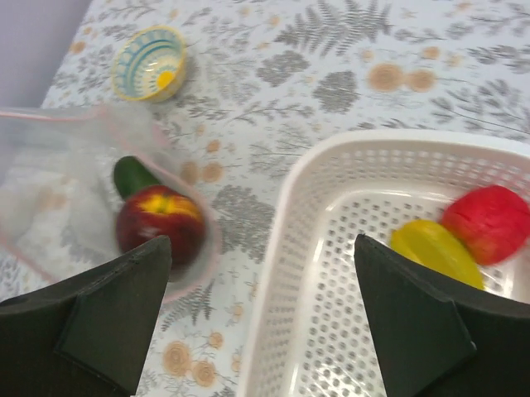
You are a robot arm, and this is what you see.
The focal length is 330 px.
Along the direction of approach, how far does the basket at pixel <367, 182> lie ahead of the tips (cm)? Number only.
16.7
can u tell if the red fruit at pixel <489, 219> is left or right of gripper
right
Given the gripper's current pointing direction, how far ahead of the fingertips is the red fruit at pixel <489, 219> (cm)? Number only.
7.6
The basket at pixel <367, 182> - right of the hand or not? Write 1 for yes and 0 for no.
1
